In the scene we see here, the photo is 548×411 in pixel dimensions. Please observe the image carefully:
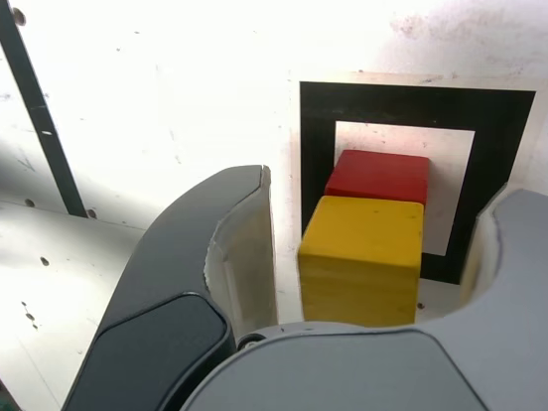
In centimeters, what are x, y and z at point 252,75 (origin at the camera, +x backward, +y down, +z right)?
(-19.0, -6.4, -1.1)

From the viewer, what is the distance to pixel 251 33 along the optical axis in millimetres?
180

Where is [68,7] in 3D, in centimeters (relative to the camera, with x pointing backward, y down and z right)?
(-20.5, -10.7, -11.0)

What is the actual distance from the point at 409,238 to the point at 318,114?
0.273ft

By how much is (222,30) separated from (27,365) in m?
0.529

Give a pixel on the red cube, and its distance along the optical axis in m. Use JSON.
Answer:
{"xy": [379, 176], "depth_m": 0.169}

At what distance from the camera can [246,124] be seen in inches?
8.09

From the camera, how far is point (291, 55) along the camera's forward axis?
17.9 cm

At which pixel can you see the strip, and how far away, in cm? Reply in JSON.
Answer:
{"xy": [31, 106], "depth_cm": 25.2}

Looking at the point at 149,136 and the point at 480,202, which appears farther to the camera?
the point at 149,136

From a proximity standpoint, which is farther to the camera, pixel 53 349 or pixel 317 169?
pixel 53 349

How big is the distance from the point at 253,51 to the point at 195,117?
52 millimetres

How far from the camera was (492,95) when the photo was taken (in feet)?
0.526

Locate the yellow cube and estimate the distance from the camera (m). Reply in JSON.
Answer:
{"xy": [362, 254], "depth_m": 0.127}

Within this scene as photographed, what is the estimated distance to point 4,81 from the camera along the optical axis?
0.249 meters

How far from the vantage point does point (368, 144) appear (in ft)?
0.620

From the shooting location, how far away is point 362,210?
14.8cm

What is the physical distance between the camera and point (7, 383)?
1.875 feet

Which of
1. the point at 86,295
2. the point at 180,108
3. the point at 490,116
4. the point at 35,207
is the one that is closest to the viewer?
the point at 490,116

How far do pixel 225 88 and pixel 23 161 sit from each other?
0.609 ft
